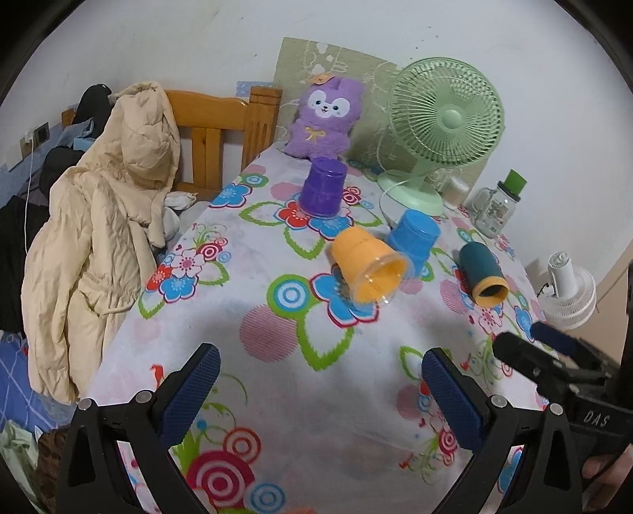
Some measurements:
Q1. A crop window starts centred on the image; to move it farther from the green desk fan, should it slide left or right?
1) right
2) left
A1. 2)

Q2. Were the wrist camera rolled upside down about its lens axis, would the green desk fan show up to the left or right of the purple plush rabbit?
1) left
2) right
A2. 1)

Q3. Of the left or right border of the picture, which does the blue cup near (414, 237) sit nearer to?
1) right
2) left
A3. 1)

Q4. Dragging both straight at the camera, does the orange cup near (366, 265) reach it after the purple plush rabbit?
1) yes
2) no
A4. 2)

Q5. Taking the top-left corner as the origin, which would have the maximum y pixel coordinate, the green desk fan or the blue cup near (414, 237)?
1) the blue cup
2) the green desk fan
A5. 1)

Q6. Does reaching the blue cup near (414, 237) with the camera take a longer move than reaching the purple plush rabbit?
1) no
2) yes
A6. 1)

